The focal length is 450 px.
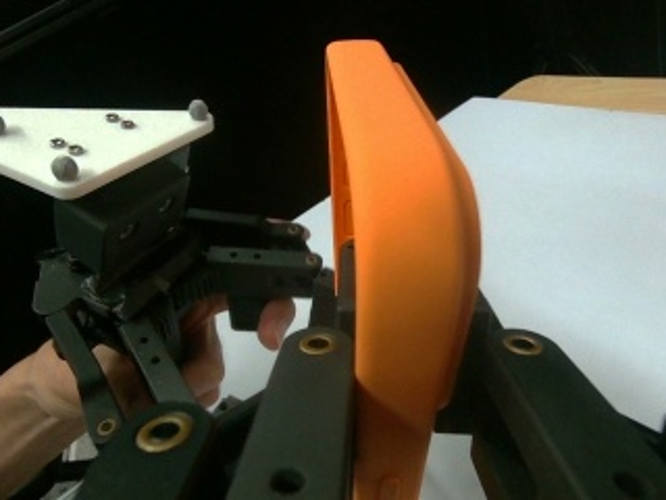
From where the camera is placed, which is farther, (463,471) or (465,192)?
(463,471)

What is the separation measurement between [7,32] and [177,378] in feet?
3.073

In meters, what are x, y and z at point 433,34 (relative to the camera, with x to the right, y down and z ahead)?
(0.280, -0.596, 1.235)

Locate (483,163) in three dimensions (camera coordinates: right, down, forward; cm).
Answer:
(15.4, -8.8, 45.4)

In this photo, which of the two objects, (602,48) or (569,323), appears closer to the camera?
(569,323)

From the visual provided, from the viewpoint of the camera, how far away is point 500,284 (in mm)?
319

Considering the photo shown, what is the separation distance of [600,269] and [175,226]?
26.0 cm

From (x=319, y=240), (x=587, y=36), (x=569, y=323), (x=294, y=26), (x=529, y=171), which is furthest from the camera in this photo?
(x=587, y=36)

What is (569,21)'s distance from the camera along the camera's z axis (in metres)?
1.339

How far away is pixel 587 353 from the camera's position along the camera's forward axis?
0.249m

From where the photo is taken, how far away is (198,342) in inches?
8.71

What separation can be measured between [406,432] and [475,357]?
1.7cm

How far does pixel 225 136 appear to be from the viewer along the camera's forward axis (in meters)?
1.033

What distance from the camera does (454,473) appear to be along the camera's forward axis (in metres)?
0.233

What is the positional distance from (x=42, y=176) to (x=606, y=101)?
51.8 cm

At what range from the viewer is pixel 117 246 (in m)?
0.172

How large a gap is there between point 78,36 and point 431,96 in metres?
0.885

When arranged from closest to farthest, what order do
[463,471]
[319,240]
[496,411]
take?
[496,411] < [463,471] < [319,240]

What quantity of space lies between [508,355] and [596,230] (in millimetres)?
295

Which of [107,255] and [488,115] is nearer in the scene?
[107,255]

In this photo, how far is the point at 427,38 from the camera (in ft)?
4.027

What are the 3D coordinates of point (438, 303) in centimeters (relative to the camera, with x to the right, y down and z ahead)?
(1.4, 0.7, 6.0)

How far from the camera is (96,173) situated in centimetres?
15.0
